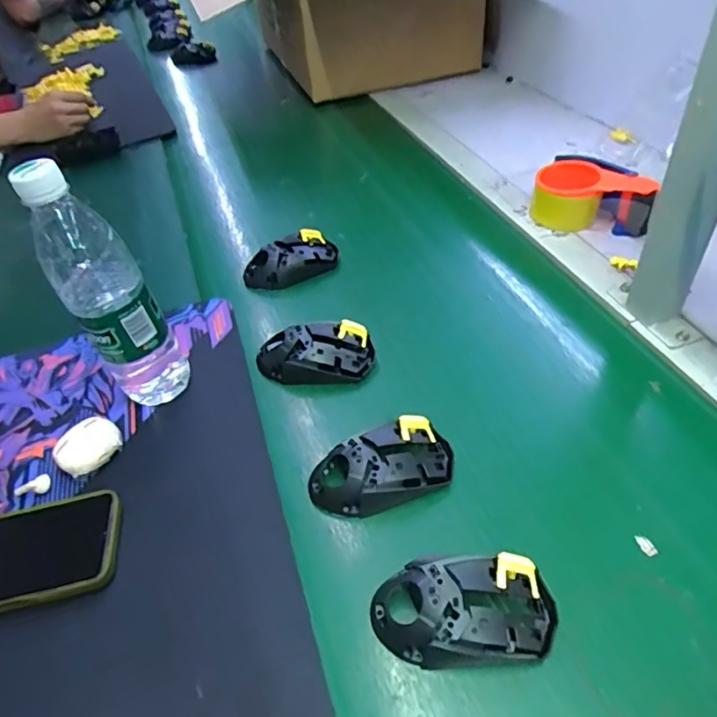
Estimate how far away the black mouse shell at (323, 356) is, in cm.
54.5
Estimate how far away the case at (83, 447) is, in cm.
48.0
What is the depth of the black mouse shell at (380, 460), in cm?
44.5
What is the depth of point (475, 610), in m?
0.347
